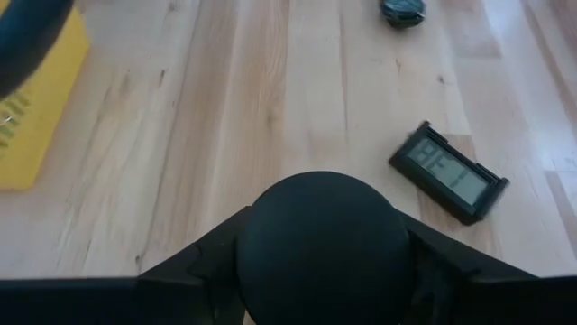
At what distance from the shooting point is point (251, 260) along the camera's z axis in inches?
2.86

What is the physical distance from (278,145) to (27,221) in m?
0.159

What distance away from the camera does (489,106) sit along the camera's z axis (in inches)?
8.52

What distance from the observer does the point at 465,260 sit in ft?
0.211

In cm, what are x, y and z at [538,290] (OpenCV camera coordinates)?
(3.7, 1.9, 4.3)

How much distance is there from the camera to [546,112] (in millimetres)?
216

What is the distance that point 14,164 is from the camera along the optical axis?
172 millimetres

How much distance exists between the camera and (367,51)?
23.6cm

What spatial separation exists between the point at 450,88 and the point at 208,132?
0.184m

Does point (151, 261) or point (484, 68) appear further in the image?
point (484, 68)

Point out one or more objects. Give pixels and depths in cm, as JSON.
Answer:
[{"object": "digital display", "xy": [448, 171], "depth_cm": 18.1}]

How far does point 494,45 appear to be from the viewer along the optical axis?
0.795ft

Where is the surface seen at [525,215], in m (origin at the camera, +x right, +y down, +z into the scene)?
(0.148, 0.031, 0.182)

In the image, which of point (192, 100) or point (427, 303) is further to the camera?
point (192, 100)

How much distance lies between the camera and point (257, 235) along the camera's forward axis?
0.076 meters

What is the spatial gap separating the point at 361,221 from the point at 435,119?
16.6 centimetres

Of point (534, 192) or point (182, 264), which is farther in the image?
point (534, 192)

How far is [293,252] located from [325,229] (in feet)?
0.033
